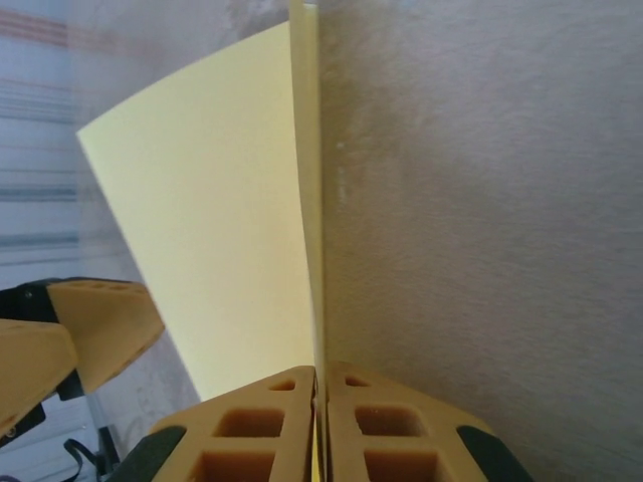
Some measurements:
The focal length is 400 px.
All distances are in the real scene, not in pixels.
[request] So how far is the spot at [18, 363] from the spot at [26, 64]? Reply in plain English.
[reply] They're about 22.3 in apart.
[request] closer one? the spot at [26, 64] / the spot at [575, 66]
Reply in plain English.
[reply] It looks like the spot at [575, 66] is nearer.
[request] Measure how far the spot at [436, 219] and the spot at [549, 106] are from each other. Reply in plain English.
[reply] Around 1.2 in.
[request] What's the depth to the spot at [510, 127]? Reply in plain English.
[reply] Somewhere near 2.8 in.
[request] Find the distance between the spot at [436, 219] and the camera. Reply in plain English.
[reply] Estimated at 3.4 in.
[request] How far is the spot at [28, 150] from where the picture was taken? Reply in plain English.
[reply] 21.5 in.
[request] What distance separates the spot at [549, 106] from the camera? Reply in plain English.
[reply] The spot at [549, 106] sits about 2.6 in away.
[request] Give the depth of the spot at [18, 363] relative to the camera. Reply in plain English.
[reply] Depth: 4.8 in.
